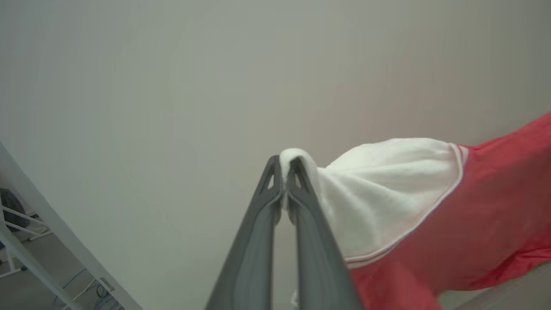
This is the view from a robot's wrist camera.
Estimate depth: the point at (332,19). 33.8 cm from the camera.
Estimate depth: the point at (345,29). 34.2 cm from the camera.
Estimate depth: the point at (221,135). 36.8 cm from the camera.
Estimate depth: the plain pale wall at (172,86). 33.8 cm from the camera.
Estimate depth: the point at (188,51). 32.7 cm from the camera.
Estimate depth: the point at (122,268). 44.7 cm from the camera.
